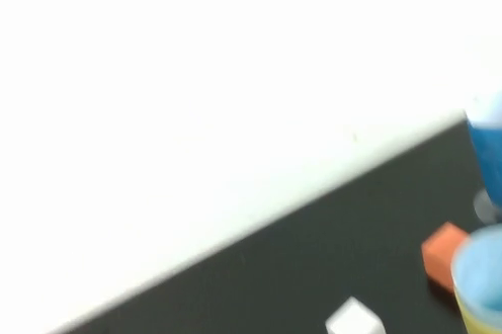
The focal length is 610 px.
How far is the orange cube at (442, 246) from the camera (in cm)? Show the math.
Real size ≈ 5.4 cm
Endpoints: (433, 280), (450, 223)
Size in the image = √((450 - 433)² + (280 - 223)²) = 59 px
Depth = focal length · real size / size in the image = 610 · 5.4 / 59 = 55.8 cm
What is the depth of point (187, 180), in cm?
61.3
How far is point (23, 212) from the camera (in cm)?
54.6
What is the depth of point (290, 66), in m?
0.604
